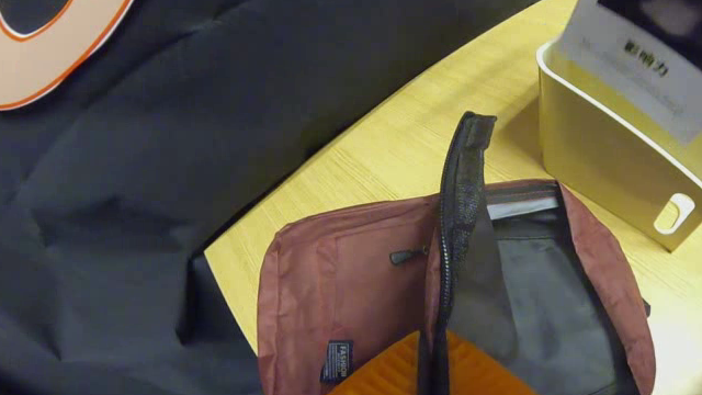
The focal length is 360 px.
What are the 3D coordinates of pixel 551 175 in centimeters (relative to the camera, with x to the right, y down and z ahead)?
(26.9, -3.6, 41.8)

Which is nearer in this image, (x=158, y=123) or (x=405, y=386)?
(x=405, y=386)

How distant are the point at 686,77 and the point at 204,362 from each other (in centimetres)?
70.7

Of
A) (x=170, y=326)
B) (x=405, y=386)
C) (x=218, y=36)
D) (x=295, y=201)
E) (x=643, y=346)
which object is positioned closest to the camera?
(x=405, y=386)

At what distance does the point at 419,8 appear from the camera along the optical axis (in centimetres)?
45.8

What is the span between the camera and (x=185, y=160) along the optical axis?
1.346ft

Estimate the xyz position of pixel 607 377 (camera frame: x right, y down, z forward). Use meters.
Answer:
(0.213, 0.184, 0.207)

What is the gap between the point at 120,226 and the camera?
0.407 meters

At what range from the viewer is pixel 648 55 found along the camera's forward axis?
0.652 feet

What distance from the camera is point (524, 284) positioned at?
11.06 inches

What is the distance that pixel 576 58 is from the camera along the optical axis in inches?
10.91

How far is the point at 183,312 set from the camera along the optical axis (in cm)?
46.9

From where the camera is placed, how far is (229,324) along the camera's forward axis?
516 millimetres

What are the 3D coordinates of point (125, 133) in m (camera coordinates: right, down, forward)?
(-0.256, -0.078, 0.328)

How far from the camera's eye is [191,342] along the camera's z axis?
45.1cm

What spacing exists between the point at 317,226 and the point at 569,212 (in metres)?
0.243

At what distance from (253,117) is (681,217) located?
563 mm

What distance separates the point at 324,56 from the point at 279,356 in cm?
39.5

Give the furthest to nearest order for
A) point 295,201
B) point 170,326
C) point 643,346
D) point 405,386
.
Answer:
point 295,201
point 170,326
point 643,346
point 405,386

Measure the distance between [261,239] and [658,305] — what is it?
1.840 ft

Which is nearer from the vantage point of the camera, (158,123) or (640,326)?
(640,326)

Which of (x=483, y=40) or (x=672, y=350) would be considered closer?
(x=672, y=350)

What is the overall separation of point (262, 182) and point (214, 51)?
0.867ft
